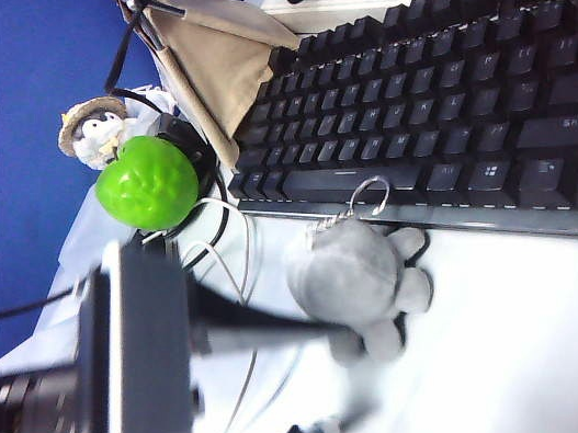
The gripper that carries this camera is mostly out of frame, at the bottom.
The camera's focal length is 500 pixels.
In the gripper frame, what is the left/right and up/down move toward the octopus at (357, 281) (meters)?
0.009m right / 0.060m down

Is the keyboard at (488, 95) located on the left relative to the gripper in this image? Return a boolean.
false

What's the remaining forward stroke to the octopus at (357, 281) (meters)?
0.128m

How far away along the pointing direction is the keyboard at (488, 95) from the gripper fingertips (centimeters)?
17.2cm

